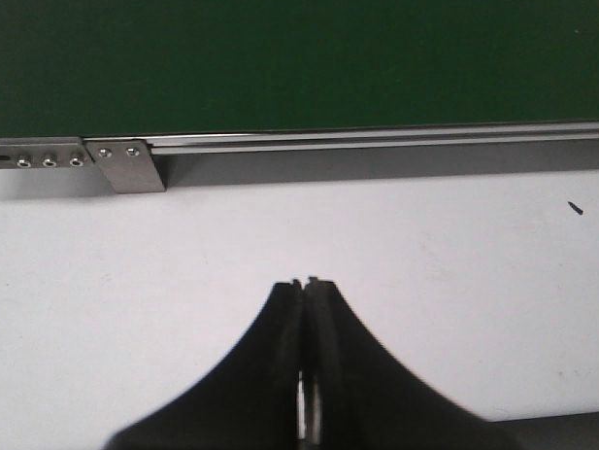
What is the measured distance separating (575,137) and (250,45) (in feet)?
0.724

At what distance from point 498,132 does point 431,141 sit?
42mm

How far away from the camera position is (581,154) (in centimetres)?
37.6

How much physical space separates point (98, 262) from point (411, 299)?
0.690ft

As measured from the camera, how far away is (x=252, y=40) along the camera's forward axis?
10.27 inches

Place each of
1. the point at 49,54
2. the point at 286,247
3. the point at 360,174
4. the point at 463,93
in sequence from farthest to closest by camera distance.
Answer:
the point at 360,174, the point at 286,247, the point at 463,93, the point at 49,54

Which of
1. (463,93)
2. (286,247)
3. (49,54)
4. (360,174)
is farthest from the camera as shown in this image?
(360,174)

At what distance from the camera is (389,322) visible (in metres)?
0.318

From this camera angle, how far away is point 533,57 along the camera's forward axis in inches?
10.97

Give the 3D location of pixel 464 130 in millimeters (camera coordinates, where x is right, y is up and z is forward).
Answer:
(104, 59, 298)

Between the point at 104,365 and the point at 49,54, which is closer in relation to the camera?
the point at 49,54

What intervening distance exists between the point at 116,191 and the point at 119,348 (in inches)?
4.22

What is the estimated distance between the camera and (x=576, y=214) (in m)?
0.356

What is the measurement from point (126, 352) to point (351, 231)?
0.167 meters

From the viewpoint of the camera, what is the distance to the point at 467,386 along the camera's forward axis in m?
0.307

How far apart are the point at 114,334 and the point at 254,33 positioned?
202 millimetres

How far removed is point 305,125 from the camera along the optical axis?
0.950 ft

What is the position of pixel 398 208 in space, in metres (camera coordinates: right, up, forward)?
(0.073, 0.012, 0.349)

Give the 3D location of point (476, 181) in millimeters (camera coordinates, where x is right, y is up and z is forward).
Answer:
(134, 33, 361)

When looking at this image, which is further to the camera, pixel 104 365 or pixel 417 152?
pixel 417 152

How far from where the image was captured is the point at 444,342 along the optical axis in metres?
0.316

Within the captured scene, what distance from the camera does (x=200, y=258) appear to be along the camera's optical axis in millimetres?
326

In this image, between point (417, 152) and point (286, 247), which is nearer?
point (286, 247)
